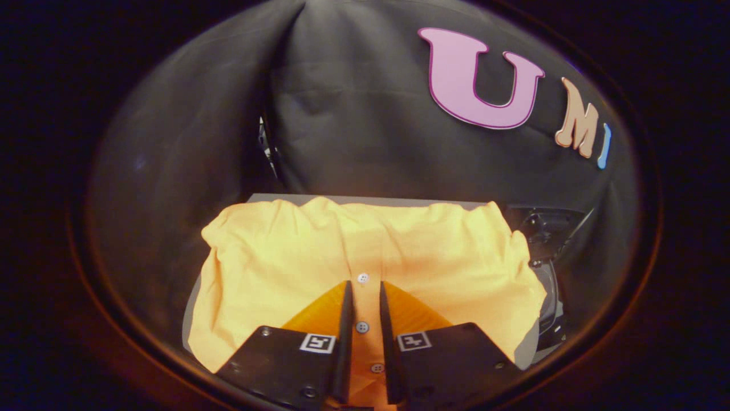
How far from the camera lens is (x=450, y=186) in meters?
0.524

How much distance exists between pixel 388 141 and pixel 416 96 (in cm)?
15.1

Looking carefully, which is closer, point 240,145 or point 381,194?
point 240,145

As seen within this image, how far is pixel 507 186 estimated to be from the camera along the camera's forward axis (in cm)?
48.6

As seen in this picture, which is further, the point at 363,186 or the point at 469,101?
the point at 363,186

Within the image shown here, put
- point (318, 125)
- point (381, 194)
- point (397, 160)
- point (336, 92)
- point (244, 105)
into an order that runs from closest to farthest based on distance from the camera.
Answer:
point (244, 105), point (336, 92), point (318, 125), point (397, 160), point (381, 194)

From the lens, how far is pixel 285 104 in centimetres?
34.2

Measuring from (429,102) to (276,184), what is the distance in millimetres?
471

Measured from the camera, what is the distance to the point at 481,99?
305mm

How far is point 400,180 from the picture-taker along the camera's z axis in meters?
0.527

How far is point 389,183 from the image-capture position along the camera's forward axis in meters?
0.538

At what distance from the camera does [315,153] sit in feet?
1.538

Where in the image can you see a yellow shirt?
[365, 251]

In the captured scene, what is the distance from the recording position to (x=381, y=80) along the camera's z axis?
0.318 meters

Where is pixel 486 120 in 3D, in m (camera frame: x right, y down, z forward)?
(0.294, -0.268, 0.347)

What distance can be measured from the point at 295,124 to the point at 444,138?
379 millimetres

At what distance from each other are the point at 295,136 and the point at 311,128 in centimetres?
4.8

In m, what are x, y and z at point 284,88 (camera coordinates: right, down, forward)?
(-0.201, -0.335, 0.307)

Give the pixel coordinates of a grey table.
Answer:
[274,198]
